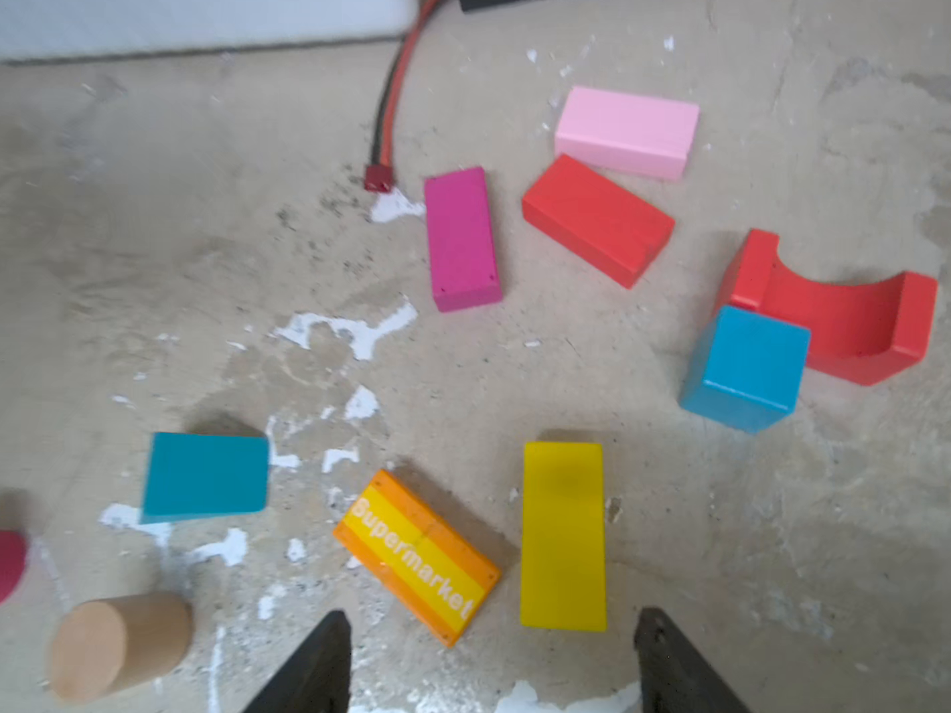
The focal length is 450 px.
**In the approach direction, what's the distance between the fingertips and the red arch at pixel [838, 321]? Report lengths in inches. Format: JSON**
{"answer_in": 3.7}

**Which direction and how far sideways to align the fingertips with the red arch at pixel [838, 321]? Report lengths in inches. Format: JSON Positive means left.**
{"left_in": -5.1}

